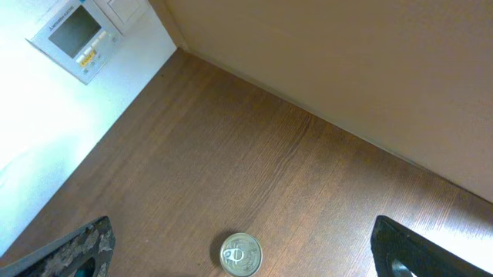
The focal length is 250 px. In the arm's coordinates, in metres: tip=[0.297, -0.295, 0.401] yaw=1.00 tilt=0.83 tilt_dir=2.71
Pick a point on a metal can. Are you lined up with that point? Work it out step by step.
Metal can: pixel (242, 257)
Going straight down, the gripper lands at: (275, 237)
Offset right in the image ~ -0.059 m
Offset up in the image ~ -0.033 m
Image right, in the arm's axes = (cos(yaw), sin(yaw)) = (cos(1.00), sin(1.00)) = (0.540, 0.841)
Image up, in the arm's axes = (-sin(yaw), cos(yaw)) = (-0.841, 0.540)
Move = offset right * image right + offset up * image up = -0.059 * (0.540, 0.841) + (-0.033) * (-0.841, 0.540) = (-0.004, -0.067) m
Target = tip + move = (0.297, -0.295) + (-0.004, -0.067) = (0.293, -0.362) m
Length of the move = sqrt((-0.004)**2 + (-0.067)**2) = 0.067 m
Lined up (within 0.02 m)? 0.067 >= 0.02, so no
